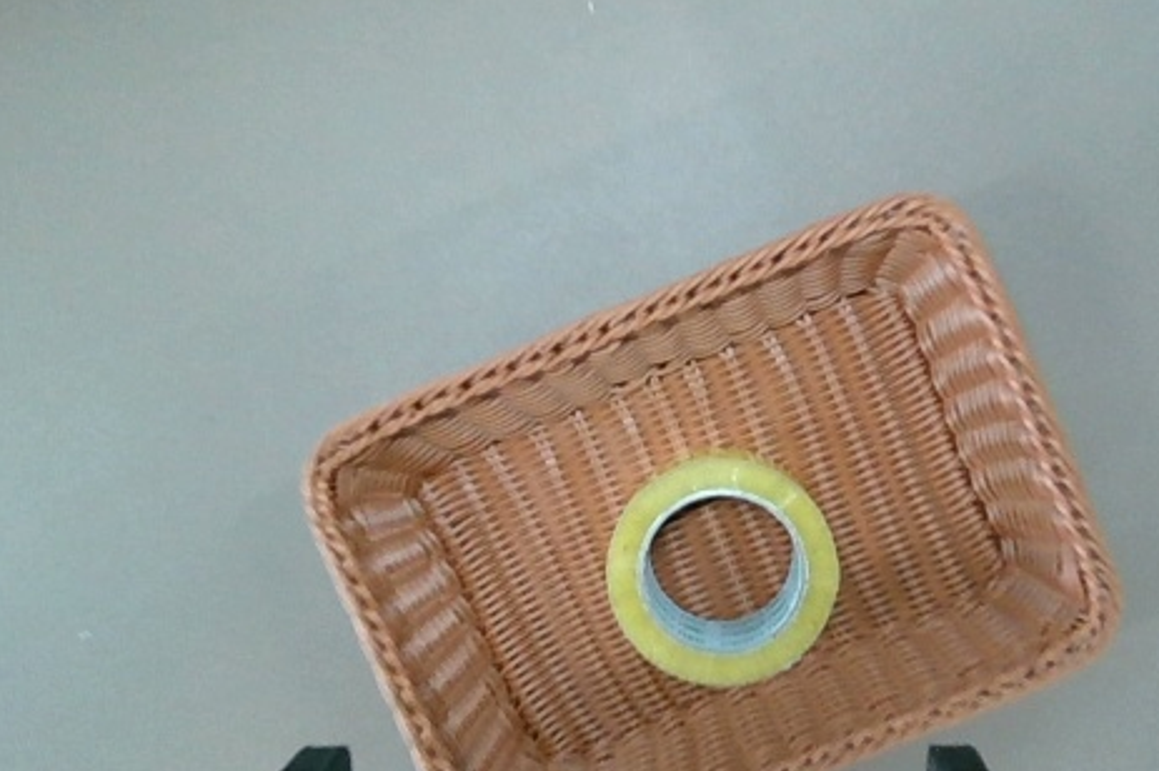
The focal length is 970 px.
> Pick the larger one by real-world size: the brown basket @ (849, 354) or the tape @ (704, 652).
the brown basket
> Is the brown basket @ (849, 354) down or up from the tape @ (704, 652), going by the image?
up
